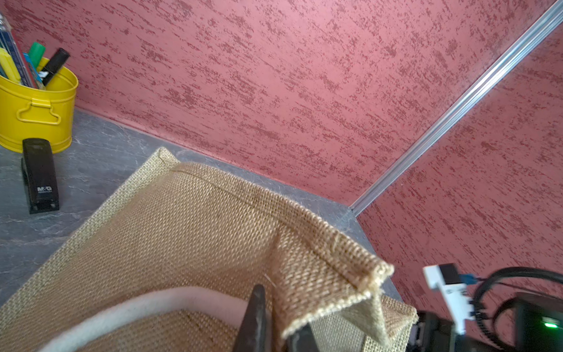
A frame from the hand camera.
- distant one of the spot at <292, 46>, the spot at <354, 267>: the spot at <292, 46>
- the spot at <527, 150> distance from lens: 59.8 centimeters
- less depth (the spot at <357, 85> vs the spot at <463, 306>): the spot at <463, 306>
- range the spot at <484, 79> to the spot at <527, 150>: 23.7 centimeters
